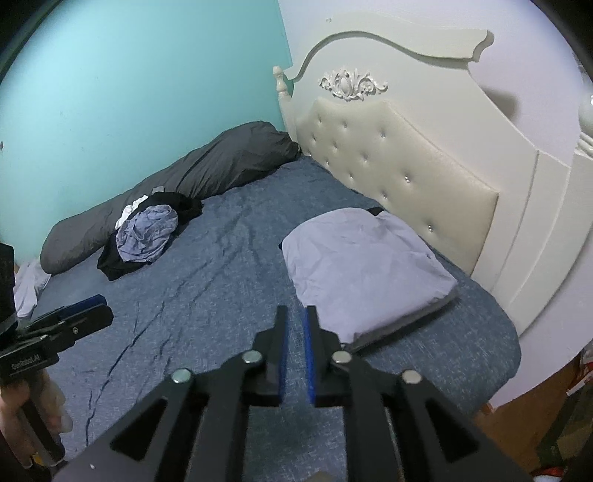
Question: Estimate depth: point 473,190.
Answer: 0.357 m

Question: How far is point 427,164 to point 473,190?
Answer: 0.136 m

Question: Find the distance between point 427,164 and the camera.
Answer: 0.453 m

Question: Camera distance of point 300,274?
Answer: 0.470 m

Question: Calculate the distance from point 160,370 to point 300,274.
Answer: 0.437 m

